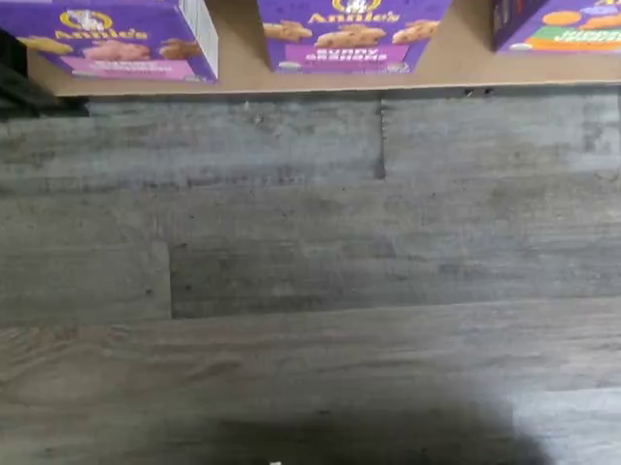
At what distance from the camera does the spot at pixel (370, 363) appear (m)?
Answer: The camera is 0.638 m from the spot at pixel (370, 363).
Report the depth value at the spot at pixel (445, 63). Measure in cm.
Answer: I'd estimate 58.0 cm.
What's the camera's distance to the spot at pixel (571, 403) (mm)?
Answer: It's roughly 641 mm from the lens.
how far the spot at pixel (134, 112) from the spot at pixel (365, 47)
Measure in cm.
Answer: Estimated: 28.4 cm.
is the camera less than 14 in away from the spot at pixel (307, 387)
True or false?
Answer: False
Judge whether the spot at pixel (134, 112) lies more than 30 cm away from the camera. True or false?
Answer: True
